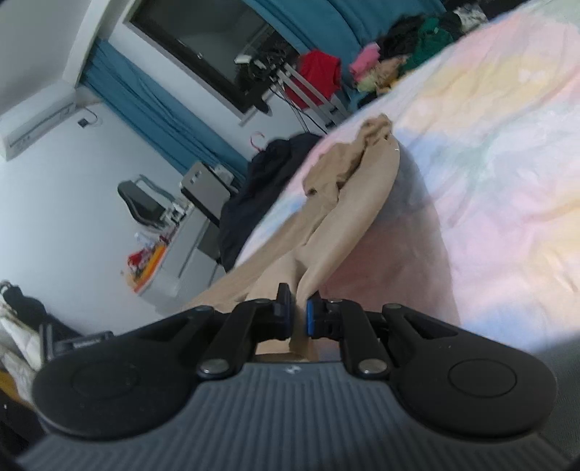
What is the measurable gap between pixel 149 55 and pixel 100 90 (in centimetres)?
62.1

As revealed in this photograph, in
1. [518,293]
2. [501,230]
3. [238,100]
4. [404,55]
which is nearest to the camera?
[518,293]

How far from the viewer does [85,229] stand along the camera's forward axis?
1.56 meters

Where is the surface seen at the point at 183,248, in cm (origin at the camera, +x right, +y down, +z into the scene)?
(-73.8, 14.0, 164.7)

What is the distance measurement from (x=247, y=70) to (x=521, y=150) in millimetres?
1291

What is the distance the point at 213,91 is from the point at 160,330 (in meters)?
2.50

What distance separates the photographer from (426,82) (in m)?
0.55

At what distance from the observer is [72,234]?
1.46 meters

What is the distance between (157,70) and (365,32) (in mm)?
1872

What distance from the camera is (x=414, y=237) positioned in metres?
0.39

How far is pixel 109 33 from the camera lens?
5.118ft

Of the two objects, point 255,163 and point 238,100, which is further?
point 238,100

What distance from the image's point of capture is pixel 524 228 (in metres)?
0.24

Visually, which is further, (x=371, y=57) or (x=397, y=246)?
(x=371, y=57)

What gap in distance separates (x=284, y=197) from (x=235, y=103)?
5.807 ft

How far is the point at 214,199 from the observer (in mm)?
1912

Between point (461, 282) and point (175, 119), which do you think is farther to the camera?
point (175, 119)

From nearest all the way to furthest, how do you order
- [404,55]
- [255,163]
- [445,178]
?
[445,178], [255,163], [404,55]

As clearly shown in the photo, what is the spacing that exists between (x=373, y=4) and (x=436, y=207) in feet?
5.33

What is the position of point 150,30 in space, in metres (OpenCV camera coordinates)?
(-1.344, -1.812, 1.696)

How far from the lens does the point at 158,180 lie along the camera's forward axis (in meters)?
2.35

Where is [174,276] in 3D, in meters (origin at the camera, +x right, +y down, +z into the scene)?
(-0.740, 0.299, 1.506)

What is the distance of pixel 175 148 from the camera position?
7.945ft
